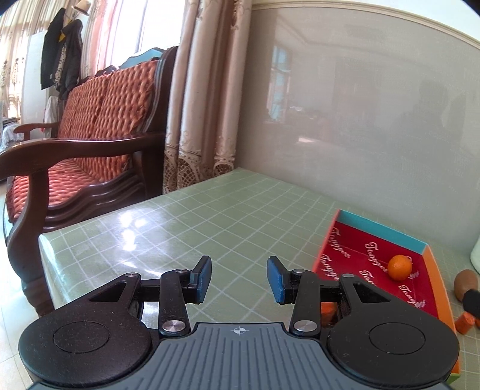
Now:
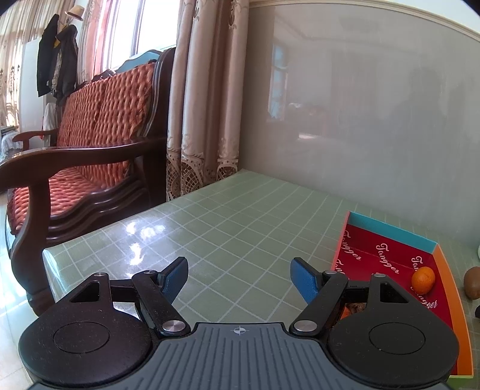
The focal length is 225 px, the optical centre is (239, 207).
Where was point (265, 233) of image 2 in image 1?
[255, 228]
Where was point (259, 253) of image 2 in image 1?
[248, 246]
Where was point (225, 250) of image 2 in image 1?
[216, 242]
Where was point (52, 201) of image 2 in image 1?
[51, 192]
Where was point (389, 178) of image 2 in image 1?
[383, 181]
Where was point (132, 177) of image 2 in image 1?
[130, 172]
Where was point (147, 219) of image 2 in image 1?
[142, 209]
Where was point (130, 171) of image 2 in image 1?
[129, 165]
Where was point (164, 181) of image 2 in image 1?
[161, 177]
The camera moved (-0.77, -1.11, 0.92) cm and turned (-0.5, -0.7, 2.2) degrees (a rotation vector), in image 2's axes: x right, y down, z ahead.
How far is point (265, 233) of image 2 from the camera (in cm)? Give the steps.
Match in image 1: (255, 228)
Lens distortion: small
Corrected for the turn = (255, 228) rotated by (0.5, 0.7, -2.2) degrees = (259, 225)
Disparity in y = 225 - 233 = -8 px, too small to triangulate
Depth by eye: about 33.1 cm
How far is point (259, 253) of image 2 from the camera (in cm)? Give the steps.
Match in image 1: (248, 246)
Lens distortion: small
Corrected for the turn = (248, 246) rotated by (0.5, 0.7, -2.2) degrees = (252, 244)
Disparity in y = 244 - 253 = -9 px, too small to triangulate
Depth by eye: about 28.6 cm
